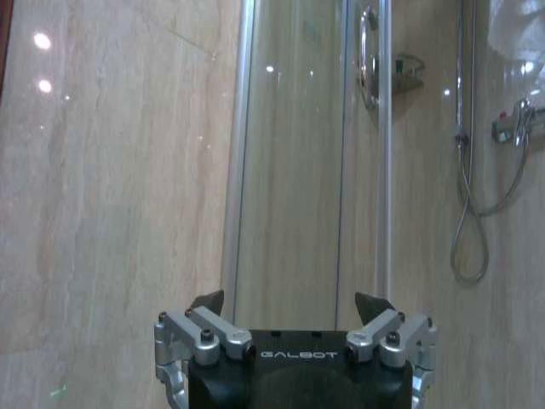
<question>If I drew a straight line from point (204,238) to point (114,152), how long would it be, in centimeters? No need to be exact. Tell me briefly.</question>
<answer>Straight-line distance, point (204,238) to point (114,152): 26 cm.</answer>
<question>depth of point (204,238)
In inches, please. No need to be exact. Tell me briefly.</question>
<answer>The distance from the camera to point (204,238) is 29 in.</answer>
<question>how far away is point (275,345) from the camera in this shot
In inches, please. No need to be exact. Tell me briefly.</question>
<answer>Point (275,345) sits 5 in from the camera.</answer>
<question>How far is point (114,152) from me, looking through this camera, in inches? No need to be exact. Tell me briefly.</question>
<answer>The estimated depth of point (114,152) from the camera is 24 in.</answer>
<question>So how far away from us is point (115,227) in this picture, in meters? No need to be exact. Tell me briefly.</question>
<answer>The estimated depth of point (115,227) from the camera is 0.61 m.</answer>
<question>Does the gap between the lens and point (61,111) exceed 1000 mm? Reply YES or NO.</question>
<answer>NO</answer>
